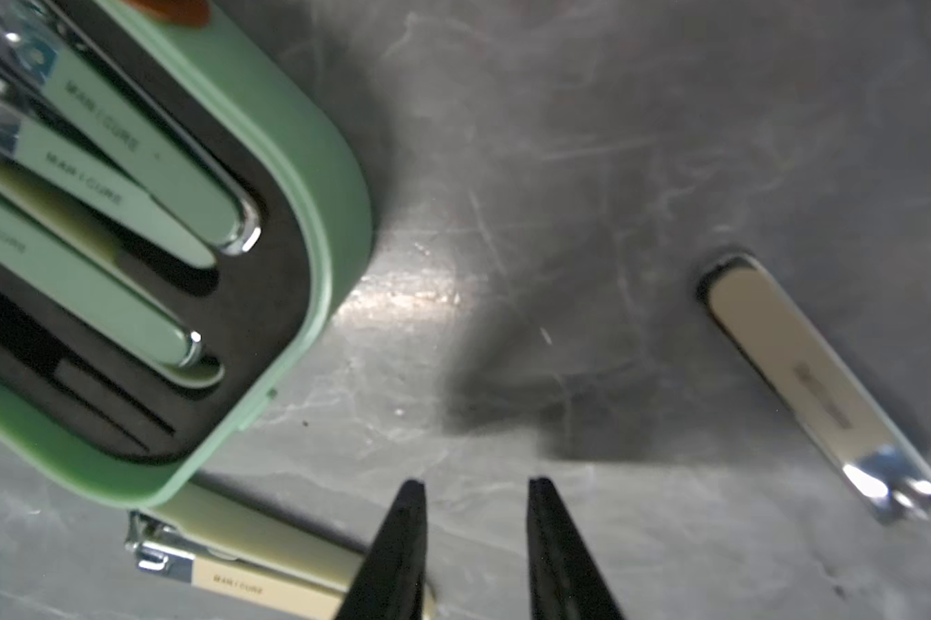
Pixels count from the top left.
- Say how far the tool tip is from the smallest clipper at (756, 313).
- About 6.8 centimeters
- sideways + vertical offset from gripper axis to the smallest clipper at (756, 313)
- 5.4 centimeters to the right, then 4.0 centimeters up
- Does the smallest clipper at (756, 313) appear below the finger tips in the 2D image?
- No
